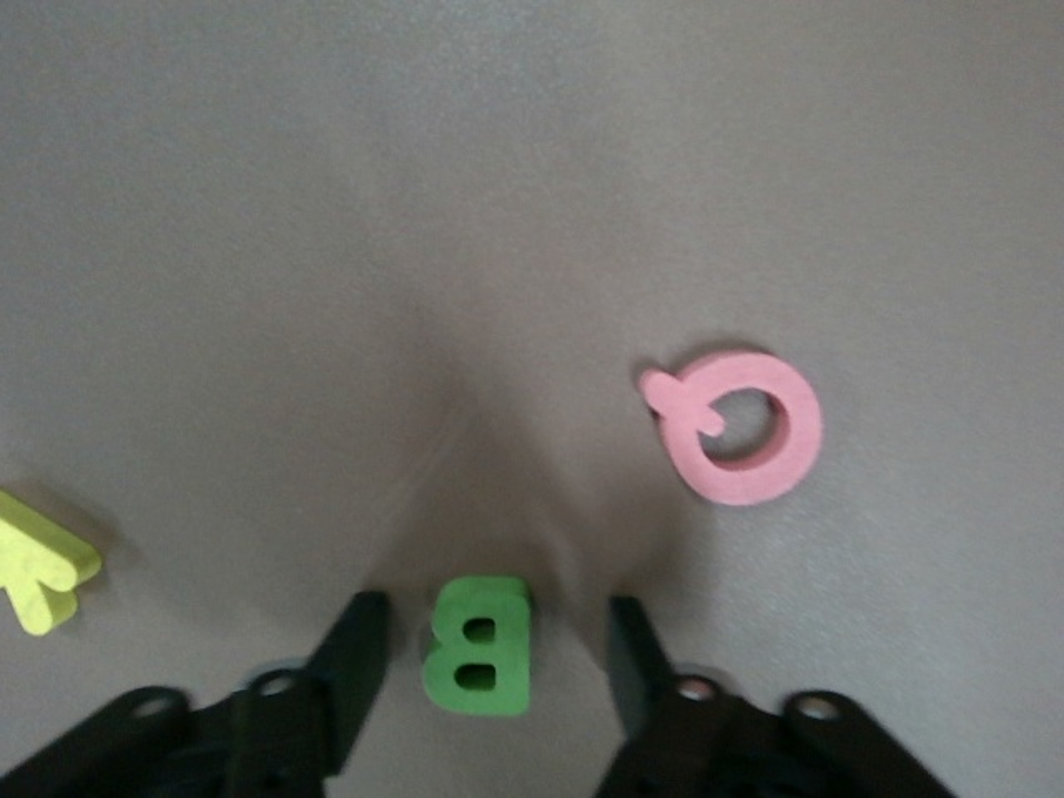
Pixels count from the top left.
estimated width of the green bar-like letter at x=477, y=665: 2.1 centimetres
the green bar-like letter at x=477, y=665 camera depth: 15.0 centimetres
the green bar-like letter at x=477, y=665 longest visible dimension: 3.2 centimetres
